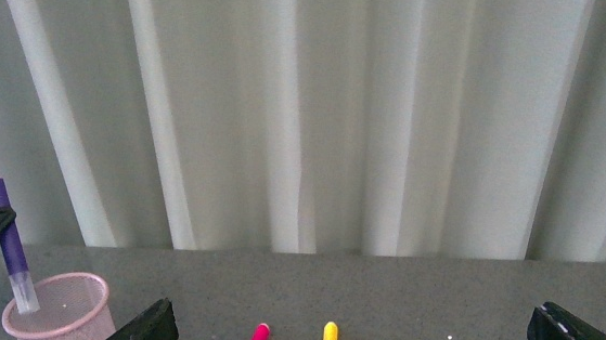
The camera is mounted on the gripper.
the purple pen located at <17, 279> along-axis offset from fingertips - 19 cm
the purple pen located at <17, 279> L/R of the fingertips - left
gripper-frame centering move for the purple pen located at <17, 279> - left 24 cm / down 15 cm
